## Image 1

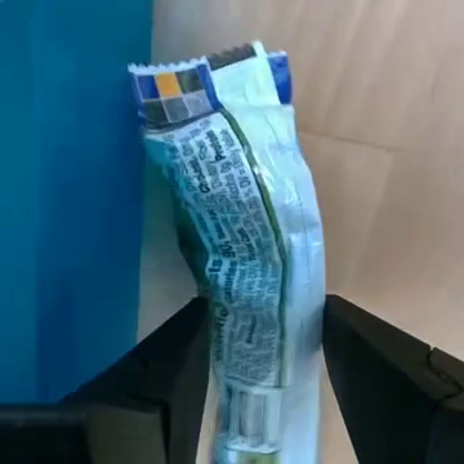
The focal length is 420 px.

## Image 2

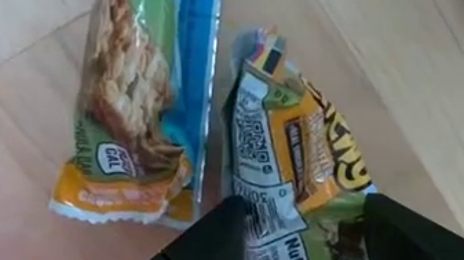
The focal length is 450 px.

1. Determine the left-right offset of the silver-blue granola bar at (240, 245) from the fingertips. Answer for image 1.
Lining my fingers up with the silver-blue granola bar at (240, 245) takes a sideways move of 0.6 cm to the left.
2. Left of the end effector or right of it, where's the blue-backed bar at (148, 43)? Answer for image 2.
Horizontally, the blue-backed bar at (148, 43) is offset from the gripper to the left.
